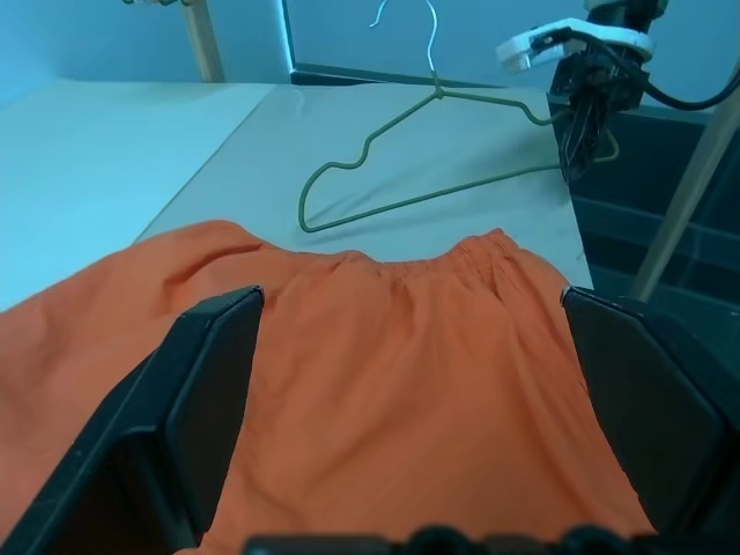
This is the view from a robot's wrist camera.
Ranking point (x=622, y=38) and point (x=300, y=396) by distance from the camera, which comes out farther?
The farther one is point (x=622, y=38).
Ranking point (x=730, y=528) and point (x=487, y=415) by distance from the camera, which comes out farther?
The farther one is point (x=487, y=415).
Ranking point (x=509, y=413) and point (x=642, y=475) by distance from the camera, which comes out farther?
The farther one is point (x=509, y=413).
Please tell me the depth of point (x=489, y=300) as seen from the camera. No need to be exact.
It's roughly 11 inches from the lens.
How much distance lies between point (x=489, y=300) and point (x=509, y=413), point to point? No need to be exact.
Roughly 3 inches in a straight line.
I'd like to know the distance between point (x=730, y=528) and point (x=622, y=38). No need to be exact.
About 16 inches, straight-line.
